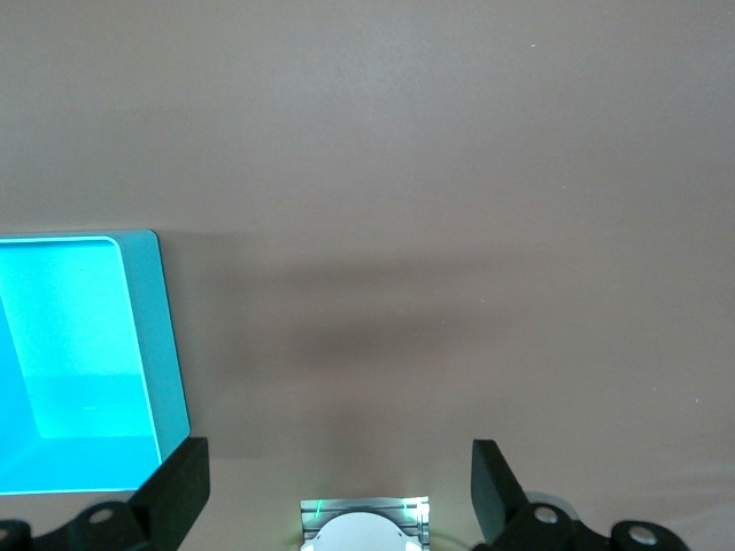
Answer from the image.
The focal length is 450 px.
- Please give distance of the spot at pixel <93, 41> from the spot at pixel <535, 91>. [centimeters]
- 50.3 cm
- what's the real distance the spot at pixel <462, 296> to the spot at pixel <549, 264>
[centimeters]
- 11.6 cm
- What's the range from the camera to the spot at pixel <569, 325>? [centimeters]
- 58.3 cm
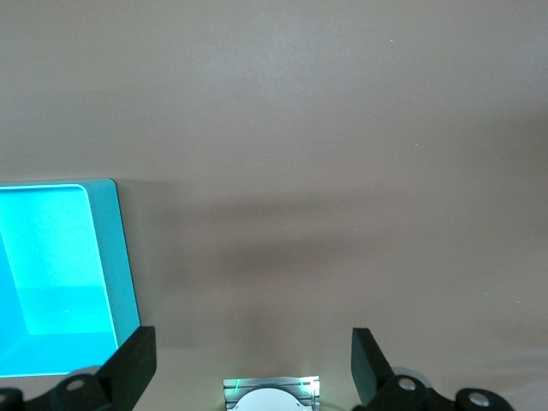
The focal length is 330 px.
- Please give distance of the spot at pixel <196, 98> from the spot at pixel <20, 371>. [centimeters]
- 53.9 cm
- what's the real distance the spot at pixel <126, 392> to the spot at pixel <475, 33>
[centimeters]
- 61.0 cm
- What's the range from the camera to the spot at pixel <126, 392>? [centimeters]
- 12.1 cm
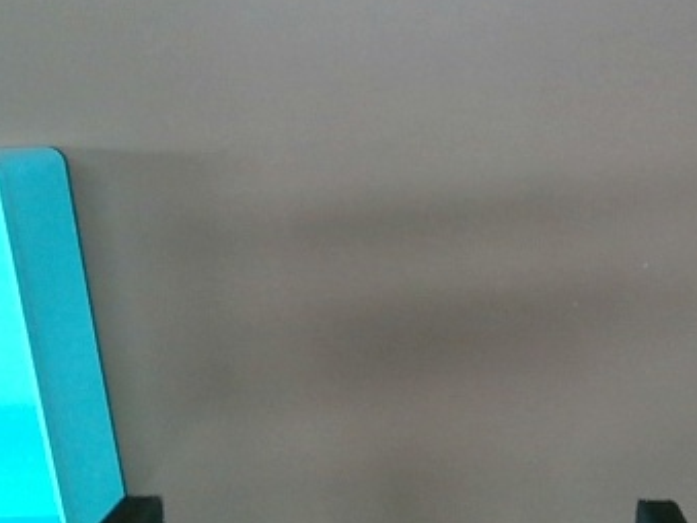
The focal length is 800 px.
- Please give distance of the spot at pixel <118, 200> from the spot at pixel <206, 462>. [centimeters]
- 21.7 cm
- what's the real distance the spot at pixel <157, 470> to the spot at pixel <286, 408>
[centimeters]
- 12.0 cm
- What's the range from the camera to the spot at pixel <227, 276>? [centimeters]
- 60.2 cm
